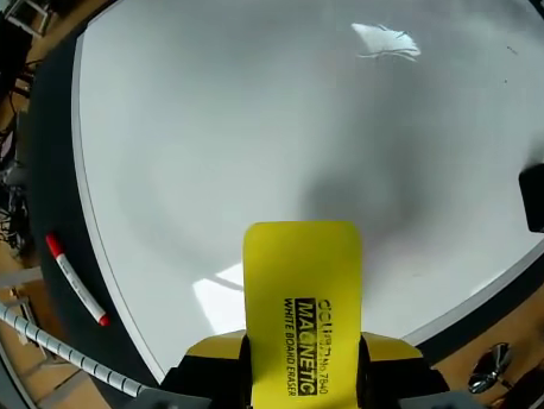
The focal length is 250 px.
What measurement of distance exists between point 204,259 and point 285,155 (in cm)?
11.1

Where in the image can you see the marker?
[76,278]

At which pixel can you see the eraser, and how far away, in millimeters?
(301, 329), 84 millimeters

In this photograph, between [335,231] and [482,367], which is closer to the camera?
[335,231]

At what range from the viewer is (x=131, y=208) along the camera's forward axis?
0.715 feet

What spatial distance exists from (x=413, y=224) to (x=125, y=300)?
0.950 ft

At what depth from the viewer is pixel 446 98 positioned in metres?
0.189

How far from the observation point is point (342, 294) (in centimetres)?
8.5

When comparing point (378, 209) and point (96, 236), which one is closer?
point (378, 209)

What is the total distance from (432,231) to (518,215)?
127mm

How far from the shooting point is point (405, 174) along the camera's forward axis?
192 mm

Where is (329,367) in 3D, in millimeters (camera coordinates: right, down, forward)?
(21, 62, 79)

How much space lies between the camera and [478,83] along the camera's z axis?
184 millimetres

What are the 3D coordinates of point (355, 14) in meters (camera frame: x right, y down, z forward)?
(0.080, -0.209, 0.203)

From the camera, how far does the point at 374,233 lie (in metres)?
0.193

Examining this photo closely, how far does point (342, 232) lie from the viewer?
0.299 ft

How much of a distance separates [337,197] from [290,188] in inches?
1.54

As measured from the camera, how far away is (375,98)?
0.197m

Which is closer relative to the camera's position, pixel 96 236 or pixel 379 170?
pixel 379 170
